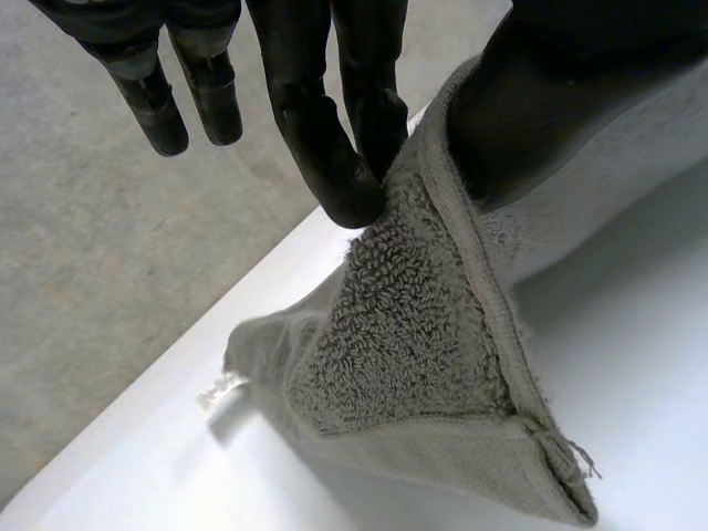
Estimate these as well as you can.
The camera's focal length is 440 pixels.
Prompt: The point at column 91, row 89 — depth?
Response: About 57.3 centimetres from the camera.

Prompt: How far back from the lens is the point at column 482, row 516?
Response: About 19.5 centimetres from the camera.

Prompt: depth of the point at column 634, row 474
Response: Close to 17.2 centimetres.

Prompt: Range to the point at column 441, row 44?
Response: Roughly 89.8 centimetres from the viewpoint.

Prompt: Give the depth of the point at column 72, row 479 relative to the camera.
Response: About 48.7 centimetres from the camera.

Prompt: 34 centimetres: is the point at column 70, row 323 farther than that from the camera?
Response: yes

